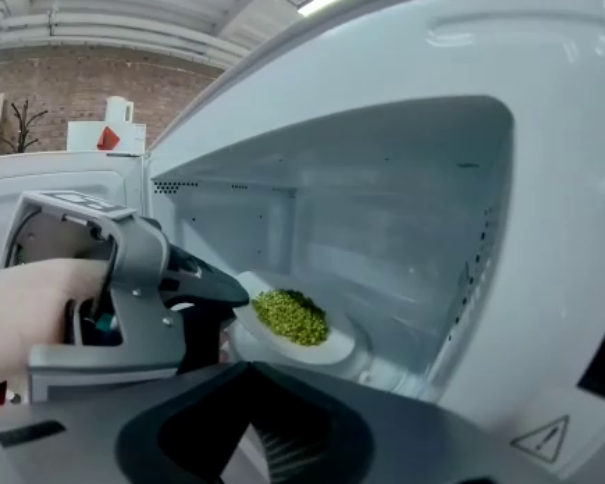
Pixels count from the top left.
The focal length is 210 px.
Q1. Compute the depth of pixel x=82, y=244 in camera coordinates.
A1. approx. 0.077 metres

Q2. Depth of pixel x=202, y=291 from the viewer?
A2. approx. 0.133 metres

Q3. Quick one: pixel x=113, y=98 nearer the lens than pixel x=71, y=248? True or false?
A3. false

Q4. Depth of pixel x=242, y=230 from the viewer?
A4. approx. 0.323 metres

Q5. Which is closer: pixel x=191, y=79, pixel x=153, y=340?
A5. pixel x=153, y=340

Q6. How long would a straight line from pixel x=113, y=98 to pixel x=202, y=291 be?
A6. approx. 1.558 metres

